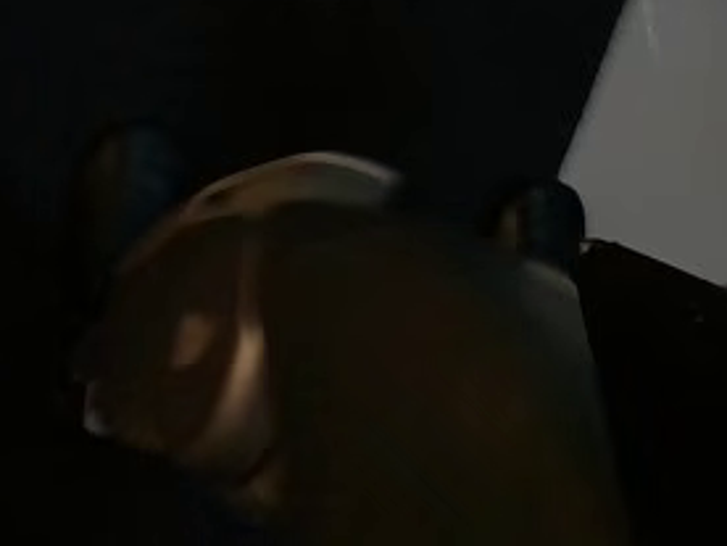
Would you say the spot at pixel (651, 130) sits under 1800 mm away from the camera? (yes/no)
Yes.
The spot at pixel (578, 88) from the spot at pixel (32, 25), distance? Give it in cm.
About 35.6 cm, straight-line.
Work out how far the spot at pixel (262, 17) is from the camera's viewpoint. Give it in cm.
Depth: 62.5 cm.
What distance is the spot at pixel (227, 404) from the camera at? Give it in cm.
That's 27.8 cm.
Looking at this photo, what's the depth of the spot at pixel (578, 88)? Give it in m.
Roughly 0.718 m.
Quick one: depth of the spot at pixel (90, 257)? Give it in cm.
Depth: 57.7 cm.
